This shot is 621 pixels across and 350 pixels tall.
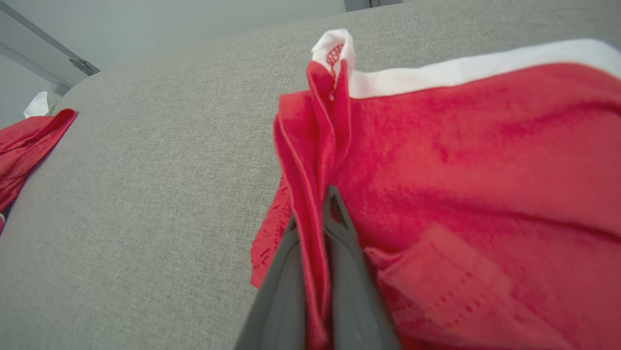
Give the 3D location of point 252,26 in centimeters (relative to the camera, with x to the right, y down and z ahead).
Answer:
(-13.5, -35.3, 55.9)

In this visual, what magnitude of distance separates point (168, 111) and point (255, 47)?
4.44 inches

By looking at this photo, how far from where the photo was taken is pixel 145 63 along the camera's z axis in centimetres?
31.9

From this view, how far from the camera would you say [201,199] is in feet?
0.590

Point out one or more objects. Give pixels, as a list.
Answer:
- folded garment (461, 146)

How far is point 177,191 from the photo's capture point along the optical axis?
0.191m

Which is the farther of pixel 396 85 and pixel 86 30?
pixel 86 30

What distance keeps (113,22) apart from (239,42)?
0.663 metres

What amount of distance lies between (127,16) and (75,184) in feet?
2.022

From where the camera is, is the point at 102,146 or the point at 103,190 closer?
the point at 103,190

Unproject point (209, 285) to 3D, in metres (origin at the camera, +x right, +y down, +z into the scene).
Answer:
(-0.063, 0.070, 0.150)

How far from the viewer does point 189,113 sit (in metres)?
0.230

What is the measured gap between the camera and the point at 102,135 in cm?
26.7

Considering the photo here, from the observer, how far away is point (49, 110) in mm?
385

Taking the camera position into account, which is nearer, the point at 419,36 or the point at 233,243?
the point at 233,243

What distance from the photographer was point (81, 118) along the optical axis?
307mm

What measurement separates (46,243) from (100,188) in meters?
0.082

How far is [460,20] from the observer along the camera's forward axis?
0.187m
